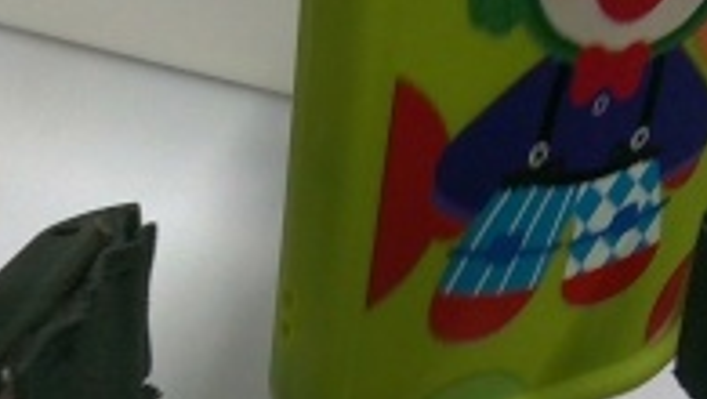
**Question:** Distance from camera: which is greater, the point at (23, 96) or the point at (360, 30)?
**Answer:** point at (23, 96)

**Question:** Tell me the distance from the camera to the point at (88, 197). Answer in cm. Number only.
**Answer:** 29.5

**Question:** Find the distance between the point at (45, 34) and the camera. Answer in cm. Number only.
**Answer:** 34.7

